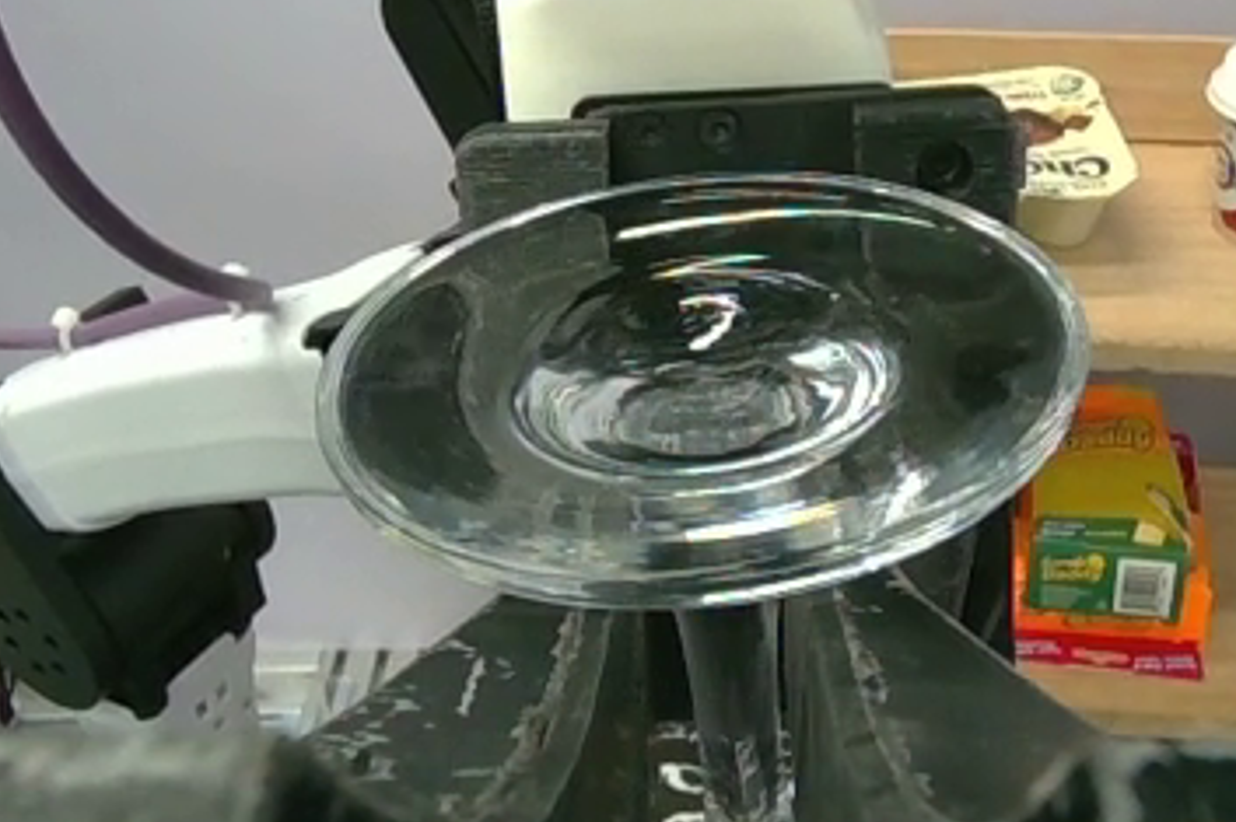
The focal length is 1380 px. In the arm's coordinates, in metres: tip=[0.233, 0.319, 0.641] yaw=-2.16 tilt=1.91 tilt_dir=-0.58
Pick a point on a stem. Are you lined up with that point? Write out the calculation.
Stem: at (758, 785)
Going straight down, the gripper lands at: (718, 508)
Gap right in the picture ~ 0.005 m
Gap up in the picture ~ -0.017 m
Picture right, in the arm's axes = (cos(yaw), sin(yaw)) = (cos(-2.16), sin(-2.16)) = (-0.556, -0.831)
Picture up, in the arm's axes = (-sin(yaw), cos(yaw)) = (0.831, -0.556)
Move = gap right * picture right + gap up * picture up = 0.005 * (-0.556, -0.831) + (-0.017) * (0.831, -0.556) = (-0.017, 0.005) m
New position = tip + move = (0.233, 0.319) + (-0.017, 0.005) = (0.216, 0.324) m
Distance to move = sqrt((-0.017)**2 + 0.005**2) = 0.018 m
Lined up (within 0.02 m)? 0.018 < 0.02, so yes
